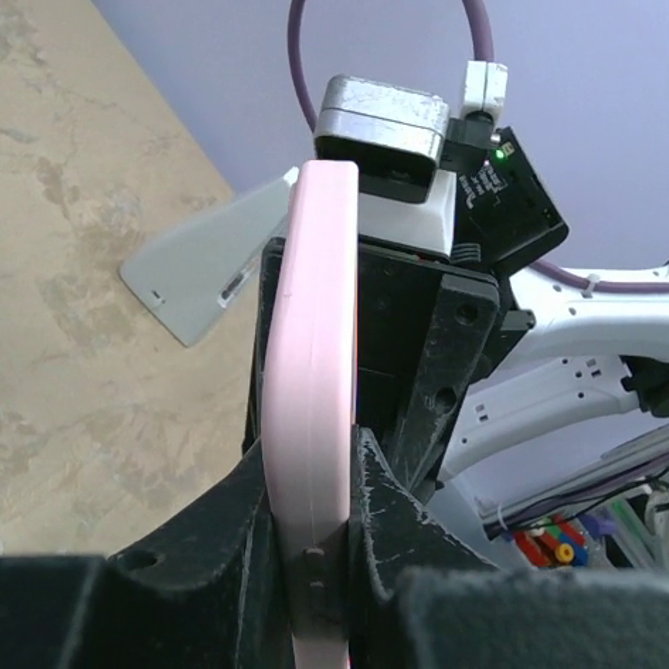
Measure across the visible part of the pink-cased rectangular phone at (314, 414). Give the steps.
True size ~ 1.3 cm
Edge pixels: (261, 413), (353, 415)
Apparent size = sqrt((353 - 261)**2 + (415 - 413)**2) = 92 px
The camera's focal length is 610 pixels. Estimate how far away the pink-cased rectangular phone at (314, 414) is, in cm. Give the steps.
Distance from the camera = focal length * true size / apparent size = 610 * 1.3 / 92 = 8.6 cm
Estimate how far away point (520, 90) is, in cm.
72.3
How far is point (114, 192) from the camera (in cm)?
65.9
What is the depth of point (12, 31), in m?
0.662
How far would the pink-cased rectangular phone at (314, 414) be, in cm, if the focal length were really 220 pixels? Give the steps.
Distance from the camera = focal length * true size / apparent size = 220 * 1.3 / 92 = 3.1 cm
